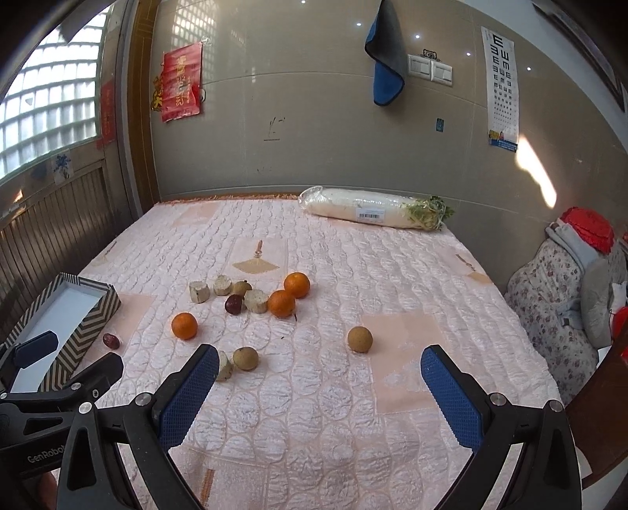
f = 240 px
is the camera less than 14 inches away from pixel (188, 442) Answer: Yes.
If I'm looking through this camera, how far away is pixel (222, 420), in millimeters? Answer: 180 millimeters, roughly.
